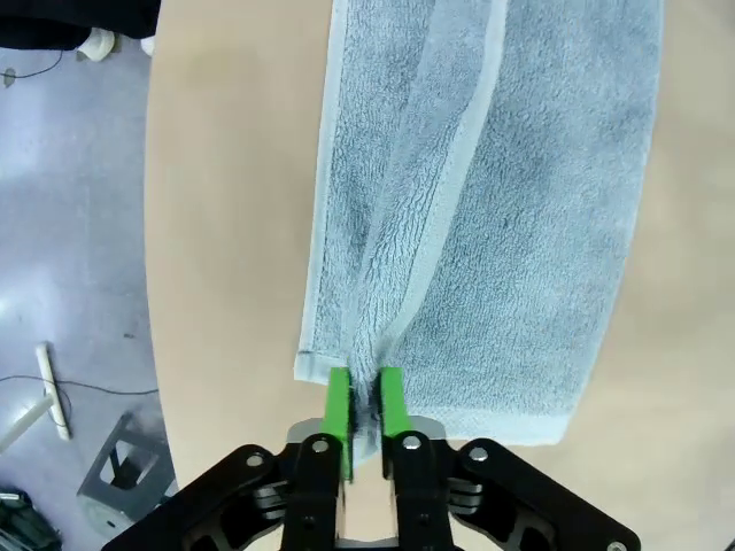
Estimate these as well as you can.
pixel [162, 119] distance from lens: 0.188 metres
true distance pixel [162, 119] to pixel [71, 209]: 1.310 metres
pixel [366, 224] camera range: 0.195 metres
camera proximity pixel [71, 209] vs pixel [87, 370]: pixel [71, 209]
pixel [57, 400] → pixel [254, 410] length: 1.756 metres
pixel [57, 400] z-depth: 1.392 metres
camera range to pixel [254, 410]: 0.239 metres
